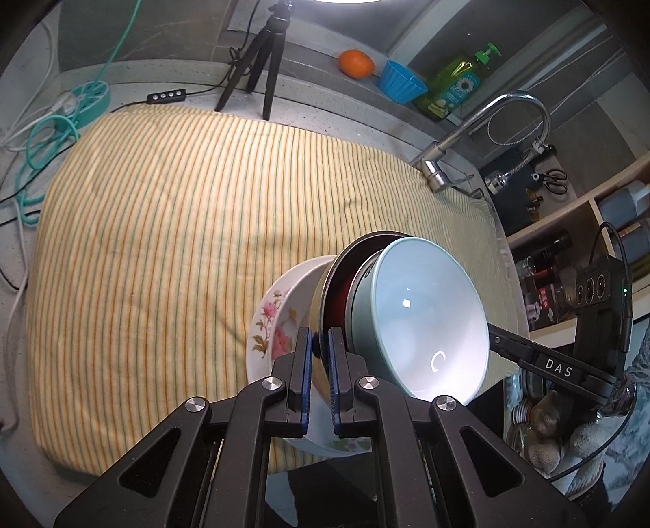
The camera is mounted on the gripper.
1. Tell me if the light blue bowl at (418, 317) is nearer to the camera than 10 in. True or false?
true
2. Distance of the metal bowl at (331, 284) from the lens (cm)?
Estimated at 13.4 cm.
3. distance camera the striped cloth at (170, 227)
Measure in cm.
About 21.0 cm from the camera.
